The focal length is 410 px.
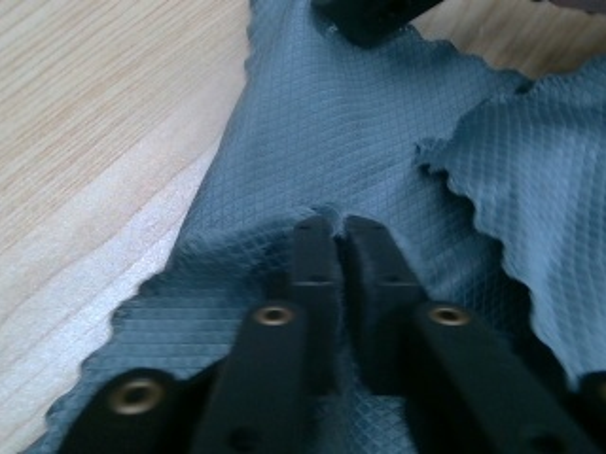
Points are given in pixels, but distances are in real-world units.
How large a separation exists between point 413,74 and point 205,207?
0.09 meters

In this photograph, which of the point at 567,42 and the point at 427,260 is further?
the point at 567,42

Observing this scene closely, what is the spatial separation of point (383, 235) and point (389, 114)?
0.177 feet

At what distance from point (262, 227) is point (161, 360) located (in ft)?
0.13

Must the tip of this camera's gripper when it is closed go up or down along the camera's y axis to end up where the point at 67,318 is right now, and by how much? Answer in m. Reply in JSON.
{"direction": "down", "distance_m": 0.019}

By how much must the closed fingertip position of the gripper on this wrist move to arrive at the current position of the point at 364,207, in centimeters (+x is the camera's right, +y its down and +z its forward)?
(1.0, -1.3, 0.3)

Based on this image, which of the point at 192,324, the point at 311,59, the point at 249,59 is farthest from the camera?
the point at 249,59

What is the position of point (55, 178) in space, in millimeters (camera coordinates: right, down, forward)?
(-80, -16, 131)

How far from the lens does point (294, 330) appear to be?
0.214 feet

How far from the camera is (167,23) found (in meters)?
0.15

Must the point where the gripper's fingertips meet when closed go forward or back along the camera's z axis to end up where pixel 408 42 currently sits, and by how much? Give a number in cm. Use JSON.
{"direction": "forward", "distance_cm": 2.9}

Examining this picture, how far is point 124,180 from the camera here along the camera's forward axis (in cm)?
13.2

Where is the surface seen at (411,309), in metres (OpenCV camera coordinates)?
(0.020, 0.015, 0.075)

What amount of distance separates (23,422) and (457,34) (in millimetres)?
189

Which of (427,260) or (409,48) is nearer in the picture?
(427,260)

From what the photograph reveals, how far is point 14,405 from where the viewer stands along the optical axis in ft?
0.36

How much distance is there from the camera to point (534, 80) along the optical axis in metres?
0.14

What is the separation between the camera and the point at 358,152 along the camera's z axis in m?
0.12

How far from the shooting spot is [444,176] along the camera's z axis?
4.77 inches

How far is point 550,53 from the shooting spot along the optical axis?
6.05 inches

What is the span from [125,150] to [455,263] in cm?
10.8

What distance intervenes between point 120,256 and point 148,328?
0.116 ft

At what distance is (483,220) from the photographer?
0.10 meters

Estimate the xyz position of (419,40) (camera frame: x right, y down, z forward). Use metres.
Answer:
(0.040, -0.065, 0.143)

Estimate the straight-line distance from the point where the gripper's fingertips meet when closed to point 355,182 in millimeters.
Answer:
22

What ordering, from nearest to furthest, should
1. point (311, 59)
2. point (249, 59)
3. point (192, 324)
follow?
point (192, 324), point (311, 59), point (249, 59)
